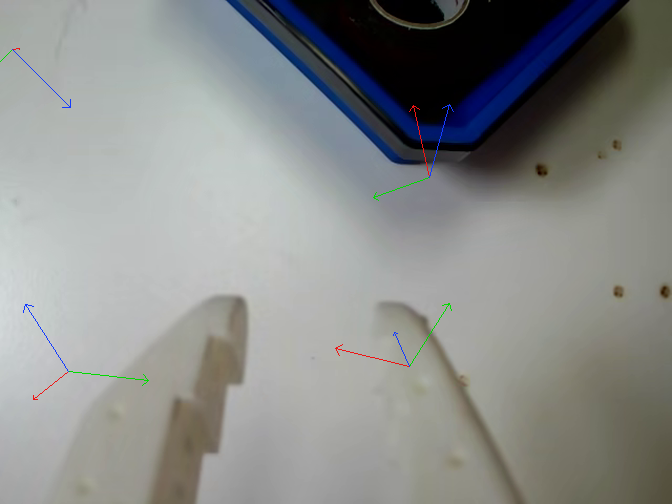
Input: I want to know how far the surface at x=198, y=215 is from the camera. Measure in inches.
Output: 6.8 inches.
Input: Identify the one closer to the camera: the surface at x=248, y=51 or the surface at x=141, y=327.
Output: The surface at x=141, y=327.
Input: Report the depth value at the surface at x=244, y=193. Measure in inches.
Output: 6.9 inches.
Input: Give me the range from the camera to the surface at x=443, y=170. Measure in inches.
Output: 7.0 inches.
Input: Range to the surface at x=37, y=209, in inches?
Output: 6.7 inches.
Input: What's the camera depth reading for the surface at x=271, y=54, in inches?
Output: 7.5 inches.
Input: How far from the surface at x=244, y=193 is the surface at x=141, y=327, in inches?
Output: 4.2 inches.
